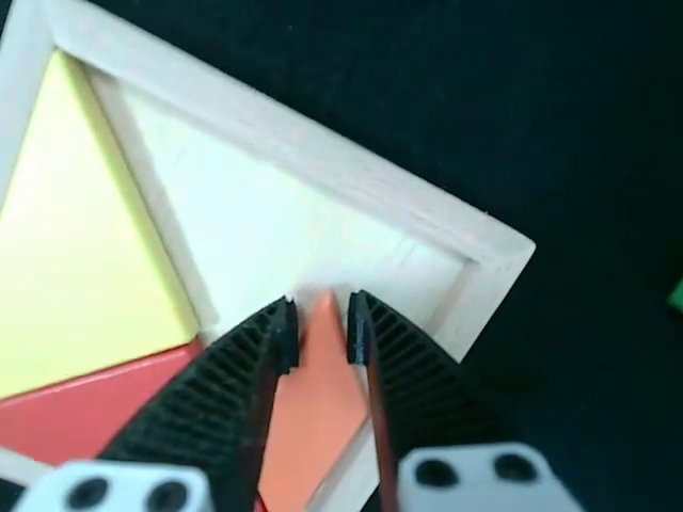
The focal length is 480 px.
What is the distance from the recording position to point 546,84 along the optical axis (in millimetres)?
109

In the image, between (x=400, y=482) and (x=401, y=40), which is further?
(x=401, y=40)

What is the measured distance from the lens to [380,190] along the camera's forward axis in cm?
11.4

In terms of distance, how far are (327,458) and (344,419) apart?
1.4 centimetres

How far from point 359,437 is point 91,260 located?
3.33 inches

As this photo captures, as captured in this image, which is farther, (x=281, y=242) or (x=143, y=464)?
(x=281, y=242)

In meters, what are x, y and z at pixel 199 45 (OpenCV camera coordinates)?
(-0.030, -0.044, 0.106)

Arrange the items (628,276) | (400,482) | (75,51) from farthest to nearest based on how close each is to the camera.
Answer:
(628,276), (75,51), (400,482)

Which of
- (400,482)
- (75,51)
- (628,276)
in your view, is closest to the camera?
(400,482)

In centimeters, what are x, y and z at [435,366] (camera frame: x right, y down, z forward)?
(2.1, 2.4, 10.0)

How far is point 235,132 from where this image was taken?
0.359 feet

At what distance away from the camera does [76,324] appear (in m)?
0.121

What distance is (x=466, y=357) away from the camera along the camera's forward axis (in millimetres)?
132

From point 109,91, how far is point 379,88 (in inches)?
2.38

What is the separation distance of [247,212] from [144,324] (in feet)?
0.124

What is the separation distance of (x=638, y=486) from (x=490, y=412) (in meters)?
0.097

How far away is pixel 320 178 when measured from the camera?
11.3 cm

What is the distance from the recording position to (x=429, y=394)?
93mm

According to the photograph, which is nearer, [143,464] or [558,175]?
[143,464]

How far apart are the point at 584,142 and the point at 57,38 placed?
11.9cm

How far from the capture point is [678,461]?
144 mm

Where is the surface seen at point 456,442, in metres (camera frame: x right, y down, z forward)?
(0.020, 0.033, 0.082)

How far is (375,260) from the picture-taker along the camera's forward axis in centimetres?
12.2
